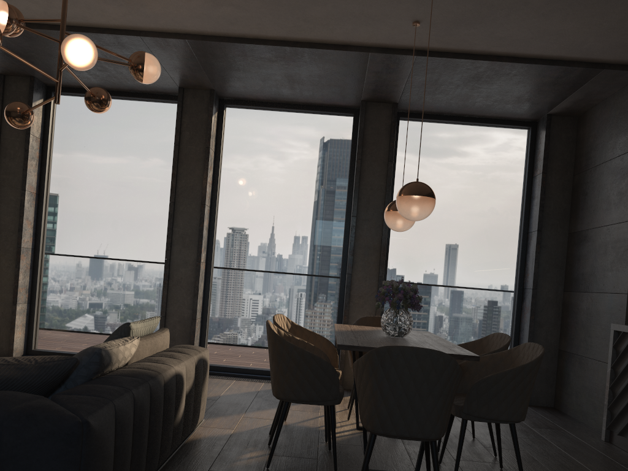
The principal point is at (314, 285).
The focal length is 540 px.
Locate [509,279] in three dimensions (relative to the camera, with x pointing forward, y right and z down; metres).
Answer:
(5.88, 2.13, -0.06)

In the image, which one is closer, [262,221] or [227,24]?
[227,24]

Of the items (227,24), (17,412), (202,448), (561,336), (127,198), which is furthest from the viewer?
(127,198)

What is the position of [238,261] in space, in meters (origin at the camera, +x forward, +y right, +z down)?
(5.95, -0.83, -0.26)

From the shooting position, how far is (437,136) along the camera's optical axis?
589 centimetres

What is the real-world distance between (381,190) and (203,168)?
6.18 feet

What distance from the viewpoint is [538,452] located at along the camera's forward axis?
391 cm

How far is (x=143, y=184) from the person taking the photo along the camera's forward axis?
597 cm

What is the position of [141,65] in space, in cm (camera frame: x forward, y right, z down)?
(341, -109, -138)

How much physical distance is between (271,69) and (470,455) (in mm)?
3697

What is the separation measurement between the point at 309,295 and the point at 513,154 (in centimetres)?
269

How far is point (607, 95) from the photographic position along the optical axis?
16.2 feet

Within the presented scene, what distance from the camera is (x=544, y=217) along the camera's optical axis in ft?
18.4

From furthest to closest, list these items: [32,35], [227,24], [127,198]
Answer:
[127,198]
[32,35]
[227,24]

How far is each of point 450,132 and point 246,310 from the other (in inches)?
116

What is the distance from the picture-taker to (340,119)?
19.4 feet

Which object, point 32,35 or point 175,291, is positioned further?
point 175,291

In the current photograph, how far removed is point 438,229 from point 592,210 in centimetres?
150

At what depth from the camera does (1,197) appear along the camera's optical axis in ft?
18.8

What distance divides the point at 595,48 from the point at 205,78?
345 cm

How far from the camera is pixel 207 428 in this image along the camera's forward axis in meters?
3.81

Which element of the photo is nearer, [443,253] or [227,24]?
[227,24]

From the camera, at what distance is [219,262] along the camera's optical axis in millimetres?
5956
